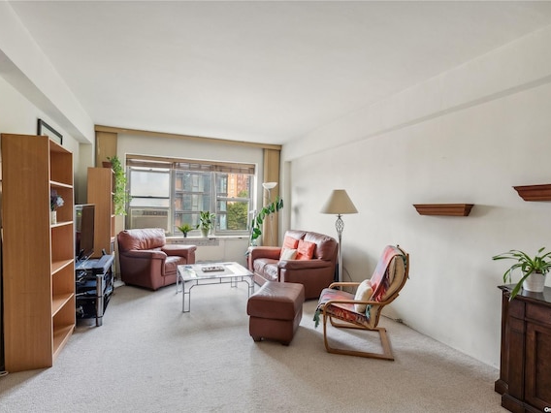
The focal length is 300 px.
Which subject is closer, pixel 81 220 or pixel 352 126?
pixel 81 220

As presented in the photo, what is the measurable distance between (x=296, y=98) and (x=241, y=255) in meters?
3.67

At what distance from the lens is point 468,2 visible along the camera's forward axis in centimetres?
193

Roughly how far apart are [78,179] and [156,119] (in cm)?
160

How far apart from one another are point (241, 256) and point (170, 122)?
3.01m

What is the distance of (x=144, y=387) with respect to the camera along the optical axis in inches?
83.8

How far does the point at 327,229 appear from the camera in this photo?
16.5 ft

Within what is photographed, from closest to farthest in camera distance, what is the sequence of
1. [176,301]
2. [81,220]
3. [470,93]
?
[470,93] < [81,220] < [176,301]

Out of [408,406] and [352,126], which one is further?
[352,126]

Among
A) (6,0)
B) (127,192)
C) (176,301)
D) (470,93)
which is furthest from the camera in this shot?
(127,192)

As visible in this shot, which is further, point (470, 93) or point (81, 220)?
point (81, 220)

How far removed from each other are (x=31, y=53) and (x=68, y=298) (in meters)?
2.16

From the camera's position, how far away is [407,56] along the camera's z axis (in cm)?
263

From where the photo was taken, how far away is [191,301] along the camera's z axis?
3990 mm

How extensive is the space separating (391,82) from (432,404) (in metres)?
2.89

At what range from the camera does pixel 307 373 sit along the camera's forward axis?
7.77ft

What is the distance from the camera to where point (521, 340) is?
77.9 inches

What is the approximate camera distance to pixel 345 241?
4543 millimetres

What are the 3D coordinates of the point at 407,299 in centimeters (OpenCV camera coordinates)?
(151, 106, 343)

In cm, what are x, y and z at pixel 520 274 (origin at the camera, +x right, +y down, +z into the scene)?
(194, 54, 239)

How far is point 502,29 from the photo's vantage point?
222 centimetres

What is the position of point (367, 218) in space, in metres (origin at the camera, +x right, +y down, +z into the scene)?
(1.25, 0.17, 4.10)

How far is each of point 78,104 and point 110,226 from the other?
1.75m
